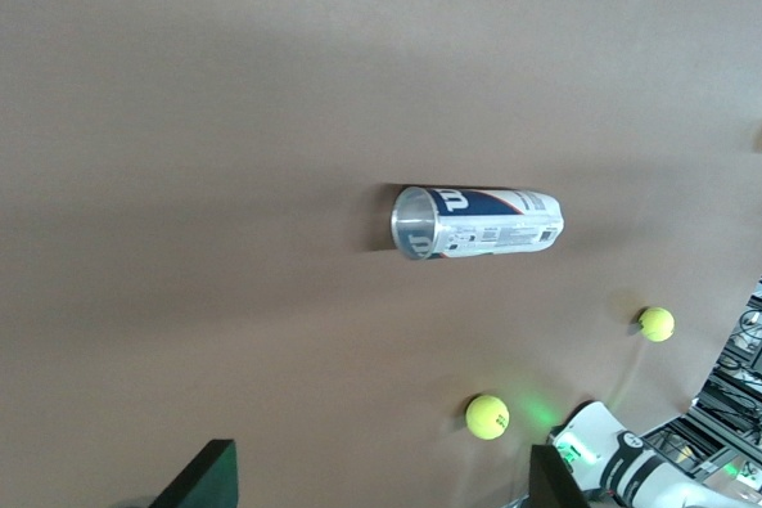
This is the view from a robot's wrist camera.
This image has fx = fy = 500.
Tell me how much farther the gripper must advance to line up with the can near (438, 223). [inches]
approximately 13.3 in

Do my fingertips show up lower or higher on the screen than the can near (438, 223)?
lower

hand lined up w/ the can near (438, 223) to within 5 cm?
nope

